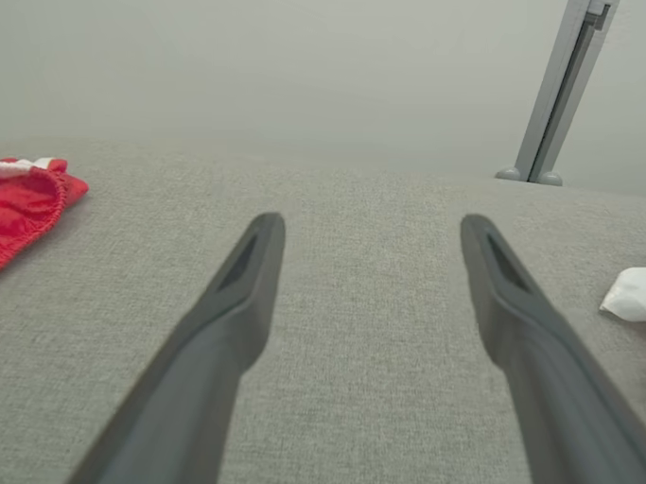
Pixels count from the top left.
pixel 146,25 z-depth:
64.8 cm
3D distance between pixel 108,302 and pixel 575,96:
64.8 cm
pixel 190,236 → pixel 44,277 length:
8.0 cm
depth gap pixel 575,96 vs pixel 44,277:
34.1 cm
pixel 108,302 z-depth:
26.4 cm
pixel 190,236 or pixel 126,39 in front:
Pixel 190,236
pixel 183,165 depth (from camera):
40.0 cm
